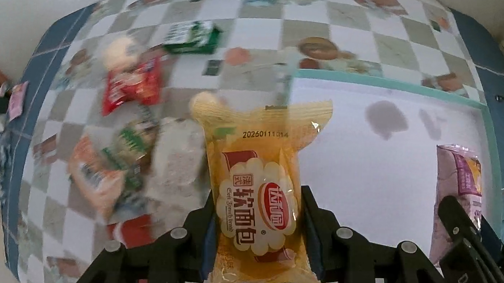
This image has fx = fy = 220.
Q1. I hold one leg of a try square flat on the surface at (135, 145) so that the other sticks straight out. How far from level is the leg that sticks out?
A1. 88°

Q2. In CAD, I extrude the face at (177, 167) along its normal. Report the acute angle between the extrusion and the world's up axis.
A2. 11°

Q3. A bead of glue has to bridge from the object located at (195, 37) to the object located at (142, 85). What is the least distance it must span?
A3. 0.7 inches

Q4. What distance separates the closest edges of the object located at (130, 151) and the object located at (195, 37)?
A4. 3.8 inches

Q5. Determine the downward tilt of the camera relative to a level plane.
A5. 70°

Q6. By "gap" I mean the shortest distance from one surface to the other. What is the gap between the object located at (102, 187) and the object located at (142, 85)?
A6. 1.3 inches

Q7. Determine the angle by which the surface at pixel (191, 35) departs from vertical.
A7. 85°

